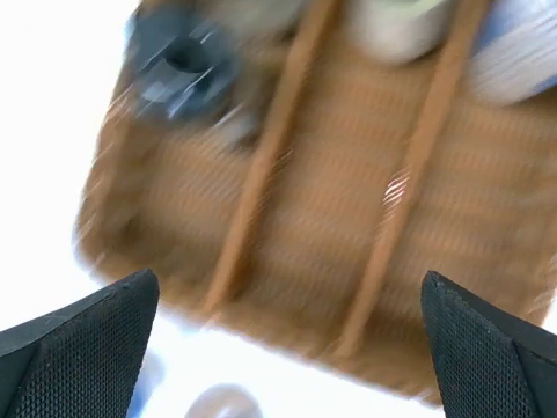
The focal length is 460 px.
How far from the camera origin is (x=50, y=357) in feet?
0.295

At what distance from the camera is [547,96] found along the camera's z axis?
294mm

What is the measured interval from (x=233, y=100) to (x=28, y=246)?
0.764 ft

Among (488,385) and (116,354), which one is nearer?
(488,385)

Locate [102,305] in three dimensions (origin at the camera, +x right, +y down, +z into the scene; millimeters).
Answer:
(-43, 24, 113)

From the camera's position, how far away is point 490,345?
3.45 inches

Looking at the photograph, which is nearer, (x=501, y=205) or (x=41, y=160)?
(x=501, y=205)

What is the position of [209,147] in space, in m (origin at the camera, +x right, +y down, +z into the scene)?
(-0.049, -0.044, 0.331)

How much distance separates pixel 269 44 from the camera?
1.034ft

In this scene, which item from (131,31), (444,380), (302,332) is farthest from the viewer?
(302,332)

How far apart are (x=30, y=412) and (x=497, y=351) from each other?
0.288 feet

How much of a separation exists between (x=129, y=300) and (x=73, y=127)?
266 millimetres

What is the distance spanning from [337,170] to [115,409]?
231 millimetres

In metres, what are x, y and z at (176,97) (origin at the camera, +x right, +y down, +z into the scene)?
(-0.047, -0.052, 0.215)

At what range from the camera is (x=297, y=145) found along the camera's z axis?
0.320 metres

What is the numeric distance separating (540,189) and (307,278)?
168mm

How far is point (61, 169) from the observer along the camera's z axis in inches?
14.02

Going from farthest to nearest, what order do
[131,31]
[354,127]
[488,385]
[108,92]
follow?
[108,92] → [354,127] → [131,31] → [488,385]

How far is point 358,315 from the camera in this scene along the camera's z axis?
26.8 centimetres

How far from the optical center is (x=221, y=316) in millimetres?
285

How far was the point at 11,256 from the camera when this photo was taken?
0.367m

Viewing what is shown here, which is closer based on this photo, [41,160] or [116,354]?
[116,354]

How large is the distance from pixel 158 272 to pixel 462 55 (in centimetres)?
24.5
